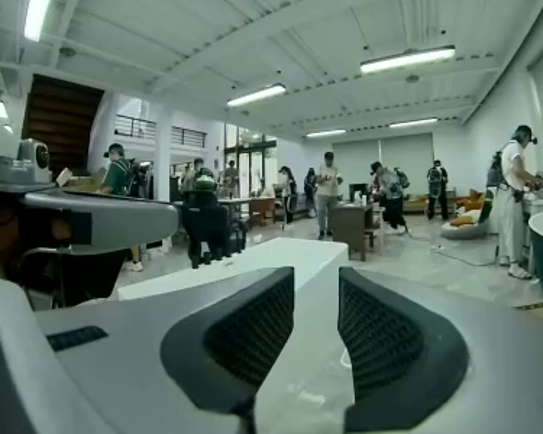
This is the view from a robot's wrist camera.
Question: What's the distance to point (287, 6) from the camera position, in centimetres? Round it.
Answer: 154

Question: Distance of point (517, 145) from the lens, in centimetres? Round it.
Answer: 129

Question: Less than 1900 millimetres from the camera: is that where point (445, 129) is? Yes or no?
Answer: no

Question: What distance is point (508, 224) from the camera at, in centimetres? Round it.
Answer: 150

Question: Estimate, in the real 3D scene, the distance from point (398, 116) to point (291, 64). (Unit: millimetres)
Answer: 2977

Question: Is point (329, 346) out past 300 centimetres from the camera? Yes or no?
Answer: no

